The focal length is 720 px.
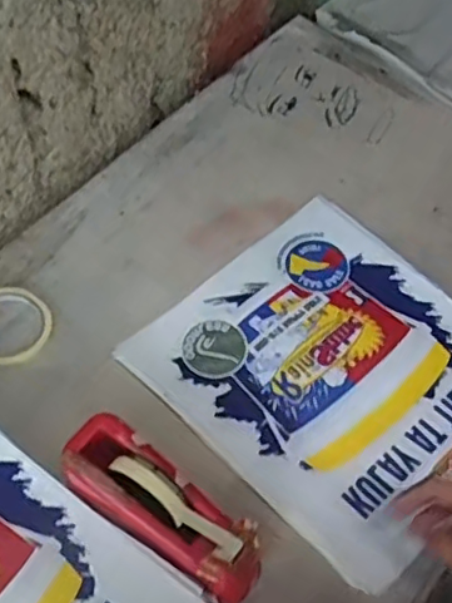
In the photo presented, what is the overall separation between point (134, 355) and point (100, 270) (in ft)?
0.509

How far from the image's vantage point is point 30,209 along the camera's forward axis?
0.976 metres

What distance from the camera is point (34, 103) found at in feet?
2.886

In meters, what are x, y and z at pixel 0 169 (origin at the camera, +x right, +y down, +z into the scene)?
(-0.262, -0.151, 0.868)

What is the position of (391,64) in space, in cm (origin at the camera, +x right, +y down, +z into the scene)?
(24.0, -34.0, 108.5)

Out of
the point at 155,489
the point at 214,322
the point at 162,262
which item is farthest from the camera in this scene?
the point at 162,262

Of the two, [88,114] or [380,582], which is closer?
[380,582]

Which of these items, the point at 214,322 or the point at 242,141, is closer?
the point at 214,322

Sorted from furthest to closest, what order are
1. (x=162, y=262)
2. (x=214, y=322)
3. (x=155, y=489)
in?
(x=162, y=262) > (x=214, y=322) > (x=155, y=489)

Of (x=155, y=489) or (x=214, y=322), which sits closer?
(x=155, y=489)

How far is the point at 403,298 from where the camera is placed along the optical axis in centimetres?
84.4

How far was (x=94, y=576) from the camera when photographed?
0.630 m

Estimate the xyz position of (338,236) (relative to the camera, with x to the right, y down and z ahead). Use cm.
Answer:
(13.8, -7.8, 89.3)

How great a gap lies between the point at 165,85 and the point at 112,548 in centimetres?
68.1

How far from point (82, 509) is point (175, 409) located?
156mm

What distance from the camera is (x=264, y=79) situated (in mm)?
1068

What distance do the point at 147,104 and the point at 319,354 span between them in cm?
46.9

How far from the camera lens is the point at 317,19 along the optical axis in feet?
3.836

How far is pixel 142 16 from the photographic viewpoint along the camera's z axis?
0.961 m

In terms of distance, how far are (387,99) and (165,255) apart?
0.390m

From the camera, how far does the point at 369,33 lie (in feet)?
3.798

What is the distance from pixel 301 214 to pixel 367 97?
0.251 m

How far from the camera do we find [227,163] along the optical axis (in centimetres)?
97.9
